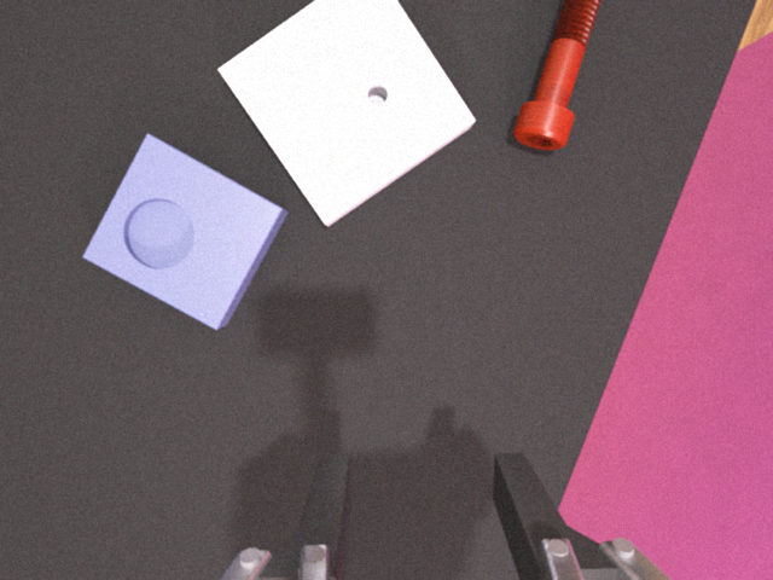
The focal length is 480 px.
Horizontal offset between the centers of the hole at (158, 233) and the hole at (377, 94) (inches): 4.7
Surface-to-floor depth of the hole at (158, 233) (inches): 0.2
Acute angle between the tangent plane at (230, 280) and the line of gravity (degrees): 90
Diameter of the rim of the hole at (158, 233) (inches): 1.3
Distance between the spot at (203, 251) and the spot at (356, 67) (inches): 4.3
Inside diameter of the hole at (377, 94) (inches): 0.4
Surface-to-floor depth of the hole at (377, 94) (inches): 0.5
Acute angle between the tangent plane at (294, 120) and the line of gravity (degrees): 90
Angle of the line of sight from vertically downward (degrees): 4
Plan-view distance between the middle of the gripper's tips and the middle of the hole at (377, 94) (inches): 5.8
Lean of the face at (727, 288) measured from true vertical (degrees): 0
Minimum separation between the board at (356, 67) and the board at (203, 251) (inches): 0.5
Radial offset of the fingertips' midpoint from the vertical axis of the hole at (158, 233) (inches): 5.5
